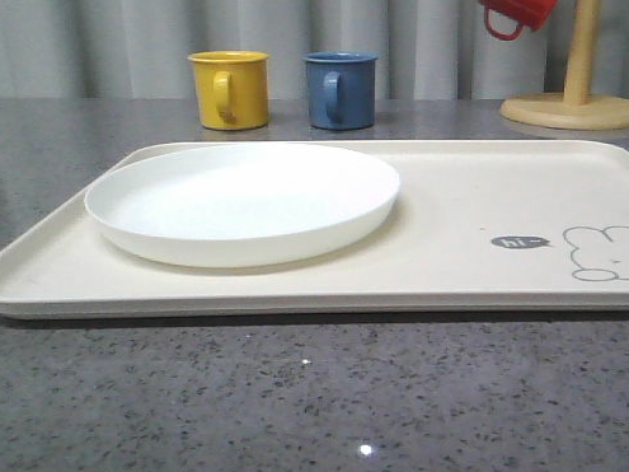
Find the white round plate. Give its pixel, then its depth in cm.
(141, 204), 40.3 cm
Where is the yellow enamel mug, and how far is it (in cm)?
(230, 84), 58.6 cm
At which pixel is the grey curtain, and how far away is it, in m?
(55, 29), 0.747 m
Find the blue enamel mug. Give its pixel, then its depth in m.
(339, 82), 0.587 m
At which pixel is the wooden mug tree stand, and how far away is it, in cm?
(576, 107), 66.5 cm
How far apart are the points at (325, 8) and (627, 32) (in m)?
0.38
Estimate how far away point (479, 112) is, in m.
0.80
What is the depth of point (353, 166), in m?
0.44
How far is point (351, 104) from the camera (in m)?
0.60
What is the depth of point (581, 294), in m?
0.27
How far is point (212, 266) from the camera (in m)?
0.31
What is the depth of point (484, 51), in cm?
77.3
